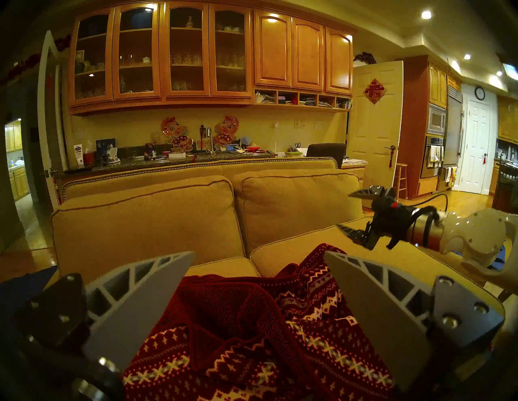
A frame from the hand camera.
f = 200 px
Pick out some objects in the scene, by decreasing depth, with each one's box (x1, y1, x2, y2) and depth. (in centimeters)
wooden stool: [395, 163, 408, 202], 286.3 cm
microwave: [427, 103, 446, 135], 270.9 cm
wooden wall cabinet: [429, 64, 447, 108], 251.1 cm
white door: [346, 61, 403, 188], 248.4 cm
red door decoration: [364, 78, 386, 104], 234.7 cm
wooden wall cabinet: [325, 27, 353, 95], 212.2 cm
wooden wall cabinet: [292, 17, 324, 91], 193.9 cm
wooden wall cabinet: [254, 9, 292, 87], 176.2 cm
black chair: [306, 143, 346, 169], 169.9 cm
wooden wall cabinet: [209, 3, 253, 98], 165.2 cm
wooden wall cabinet: [112, 3, 161, 100], 145.1 cm
beige couch: [52, 158, 504, 313], 75.3 cm
red patterned blanket: [123, 244, 394, 401], 27.2 cm

